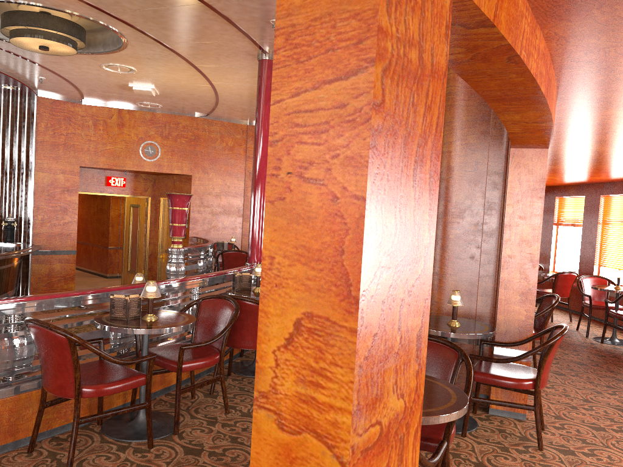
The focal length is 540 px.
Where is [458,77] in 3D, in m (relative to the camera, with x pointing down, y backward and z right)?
(-1.37, -4.51, 1.23)

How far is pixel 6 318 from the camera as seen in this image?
3.12 metres

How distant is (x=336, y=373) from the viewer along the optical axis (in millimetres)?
1094

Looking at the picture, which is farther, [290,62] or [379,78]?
[290,62]

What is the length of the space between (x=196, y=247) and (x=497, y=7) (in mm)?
6886

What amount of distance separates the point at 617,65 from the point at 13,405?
366cm

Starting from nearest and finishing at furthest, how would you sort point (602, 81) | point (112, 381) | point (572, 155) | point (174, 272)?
point (602, 81) → point (112, 381) → point (572, 155) → point (174, 272)

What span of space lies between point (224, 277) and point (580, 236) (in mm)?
7175

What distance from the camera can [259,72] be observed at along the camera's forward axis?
6.05m

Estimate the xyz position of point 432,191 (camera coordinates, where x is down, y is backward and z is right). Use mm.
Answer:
(-118, -1290, 289)

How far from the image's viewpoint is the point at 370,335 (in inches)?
43.5

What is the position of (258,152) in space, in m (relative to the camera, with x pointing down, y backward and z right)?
(-0.99, -6.07, -0.59)

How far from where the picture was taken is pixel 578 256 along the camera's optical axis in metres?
9.56

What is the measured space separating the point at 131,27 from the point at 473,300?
165 inches

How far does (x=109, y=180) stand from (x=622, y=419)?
9309mm

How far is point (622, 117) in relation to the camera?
12.0ft

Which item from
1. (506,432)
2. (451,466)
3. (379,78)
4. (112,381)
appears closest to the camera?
(379,78)

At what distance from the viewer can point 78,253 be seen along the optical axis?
46.1 feet

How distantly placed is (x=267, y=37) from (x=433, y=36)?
4552 millimetres

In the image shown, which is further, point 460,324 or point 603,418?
point 603,418

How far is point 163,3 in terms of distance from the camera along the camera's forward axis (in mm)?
4693

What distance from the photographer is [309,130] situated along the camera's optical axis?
113 centimetres

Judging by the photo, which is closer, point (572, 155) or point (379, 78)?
point (379, 78)
